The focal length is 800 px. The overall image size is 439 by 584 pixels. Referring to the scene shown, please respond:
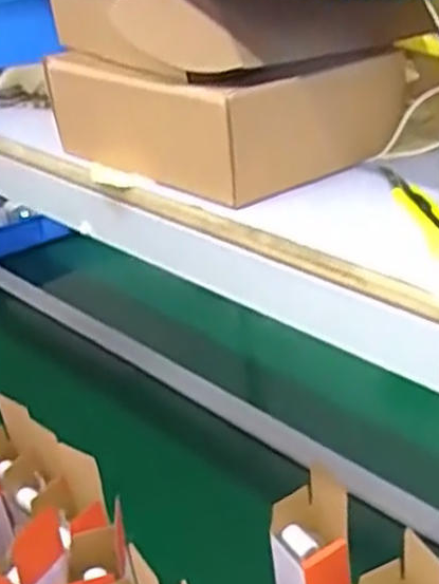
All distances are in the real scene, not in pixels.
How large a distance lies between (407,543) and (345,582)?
10.4cm

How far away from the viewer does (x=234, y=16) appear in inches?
20.22

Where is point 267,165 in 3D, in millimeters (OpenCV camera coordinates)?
(31, -77, 518)

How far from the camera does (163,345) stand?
6.206 ft

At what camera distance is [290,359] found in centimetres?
205.6

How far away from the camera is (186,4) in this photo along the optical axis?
0.515 metres

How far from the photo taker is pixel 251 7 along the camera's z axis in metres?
0.491

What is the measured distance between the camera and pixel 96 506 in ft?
2.604

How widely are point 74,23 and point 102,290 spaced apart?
134.4cm

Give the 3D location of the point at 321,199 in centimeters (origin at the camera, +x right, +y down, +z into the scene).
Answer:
(7.2, -6.3, 56.7)

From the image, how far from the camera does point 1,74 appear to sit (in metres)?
0.786

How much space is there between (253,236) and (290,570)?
424 mm

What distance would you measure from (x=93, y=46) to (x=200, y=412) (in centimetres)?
80.0

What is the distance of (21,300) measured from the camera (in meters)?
1.749

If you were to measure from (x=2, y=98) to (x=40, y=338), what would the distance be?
934mm

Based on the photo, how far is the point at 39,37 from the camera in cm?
71.5

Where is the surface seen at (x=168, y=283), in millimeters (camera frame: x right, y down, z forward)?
(-112, -12, 1893)
